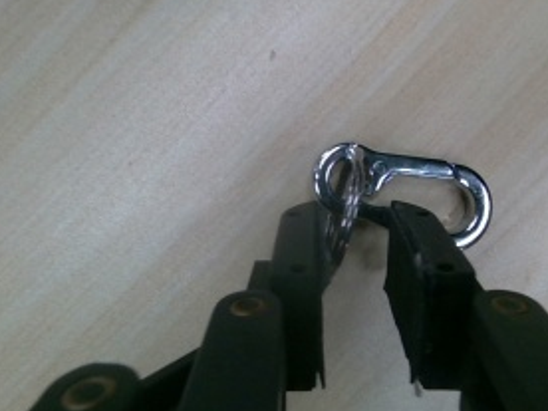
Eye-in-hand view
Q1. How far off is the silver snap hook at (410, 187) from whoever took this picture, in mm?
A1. 114

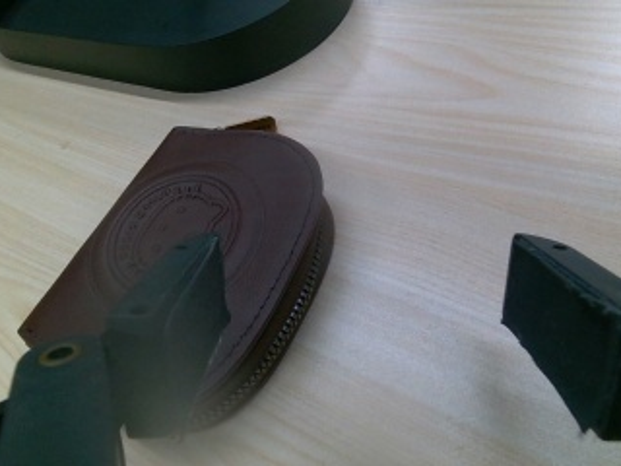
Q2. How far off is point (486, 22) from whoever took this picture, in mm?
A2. 203

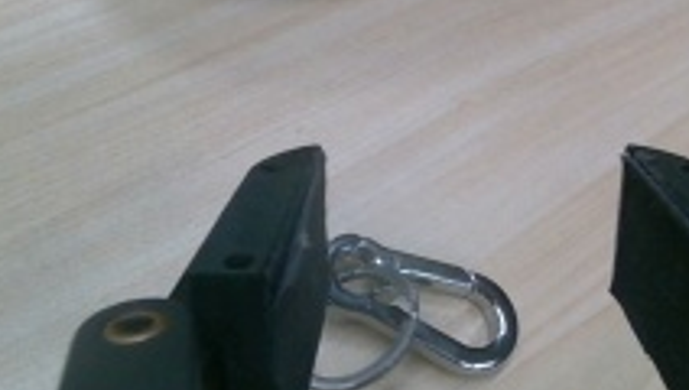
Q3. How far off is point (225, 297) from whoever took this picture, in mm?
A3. 73

